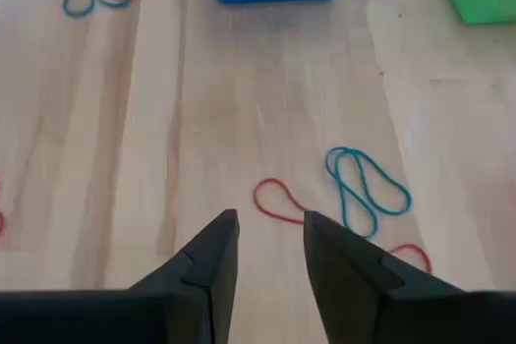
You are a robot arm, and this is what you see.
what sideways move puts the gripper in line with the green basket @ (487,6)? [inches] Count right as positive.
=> +9.0
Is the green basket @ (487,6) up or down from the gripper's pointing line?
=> up
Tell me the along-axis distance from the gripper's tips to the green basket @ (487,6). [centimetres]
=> 24.9
